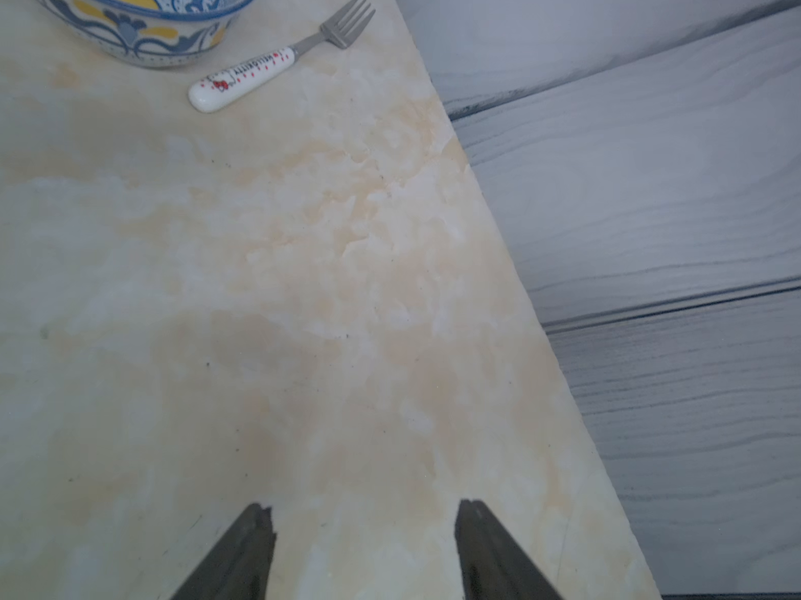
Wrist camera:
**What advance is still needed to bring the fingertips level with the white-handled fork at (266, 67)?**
Around 0.189 metres

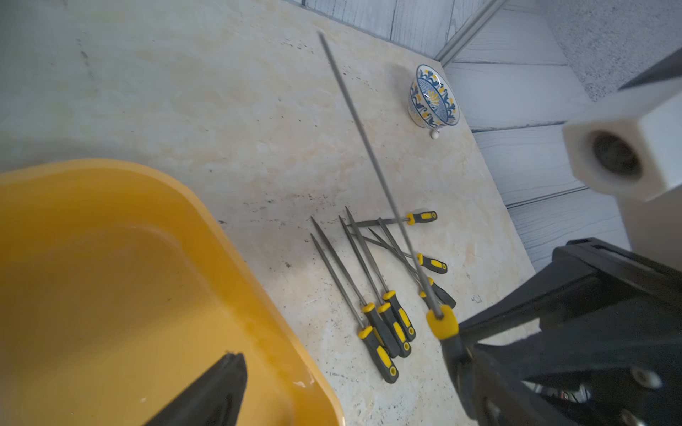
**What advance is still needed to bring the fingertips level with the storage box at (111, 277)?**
Around 0.069 metres

